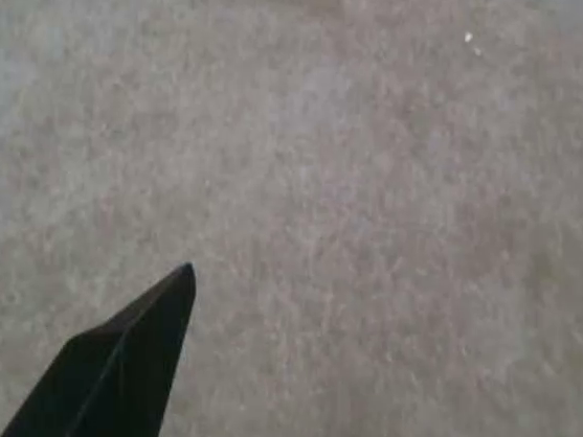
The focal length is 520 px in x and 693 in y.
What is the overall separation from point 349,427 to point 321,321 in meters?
0.050

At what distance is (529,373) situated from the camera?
269 mm

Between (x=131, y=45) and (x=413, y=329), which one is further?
(x=131, y=45)

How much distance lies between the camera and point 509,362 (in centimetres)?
27.3

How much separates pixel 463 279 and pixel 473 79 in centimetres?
15.5

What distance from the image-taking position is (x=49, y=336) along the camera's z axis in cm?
31.1

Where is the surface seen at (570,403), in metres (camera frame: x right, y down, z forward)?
(0.146, 0.073, 0.258)

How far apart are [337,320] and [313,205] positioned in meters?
0.070

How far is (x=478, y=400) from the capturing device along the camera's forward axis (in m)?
0.264

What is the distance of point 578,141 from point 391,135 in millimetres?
139

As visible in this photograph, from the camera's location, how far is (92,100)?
42.0cm

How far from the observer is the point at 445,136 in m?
0.369

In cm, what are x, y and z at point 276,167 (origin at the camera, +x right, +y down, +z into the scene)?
(-0.9, -2.7, 36.6)

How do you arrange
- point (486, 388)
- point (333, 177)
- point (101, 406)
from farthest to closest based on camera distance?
point (333, 177), point (486, 388), point (101, 406)

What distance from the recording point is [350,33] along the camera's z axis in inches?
17.50

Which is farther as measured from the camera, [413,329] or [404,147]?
[404,147]

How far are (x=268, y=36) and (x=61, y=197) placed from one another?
7.53 inches

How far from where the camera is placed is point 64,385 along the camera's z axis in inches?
3.71

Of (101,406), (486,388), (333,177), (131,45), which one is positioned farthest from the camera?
(131,45)

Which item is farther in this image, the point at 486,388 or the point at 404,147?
the point at 404,147

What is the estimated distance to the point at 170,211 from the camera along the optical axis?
0.352 m

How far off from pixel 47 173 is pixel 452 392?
0.953 ft

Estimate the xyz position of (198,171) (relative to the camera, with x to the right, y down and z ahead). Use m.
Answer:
(-0.063, -0.025, 0.370)
